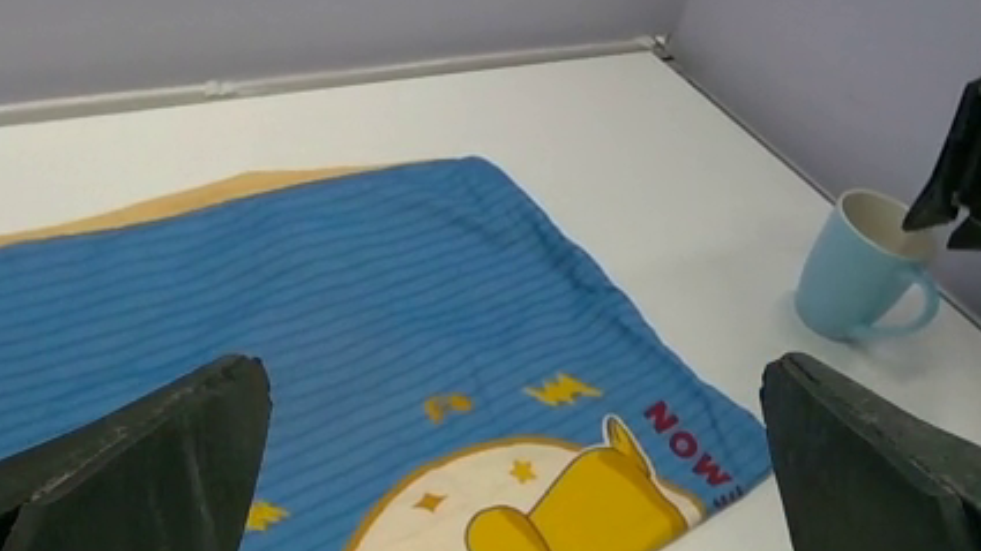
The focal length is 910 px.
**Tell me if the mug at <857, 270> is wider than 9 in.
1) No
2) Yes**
1

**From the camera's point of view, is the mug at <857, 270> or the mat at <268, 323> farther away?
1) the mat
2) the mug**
2

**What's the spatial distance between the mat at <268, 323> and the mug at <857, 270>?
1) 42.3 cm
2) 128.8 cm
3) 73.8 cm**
1

